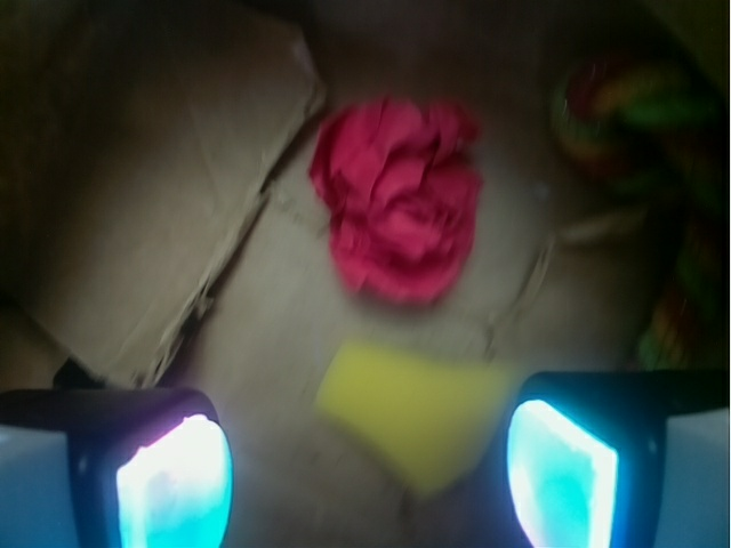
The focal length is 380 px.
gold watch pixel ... no gold watch in view
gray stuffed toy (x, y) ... no gray stuffed toy in this image
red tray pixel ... can't see any red tray
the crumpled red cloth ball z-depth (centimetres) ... 10.4
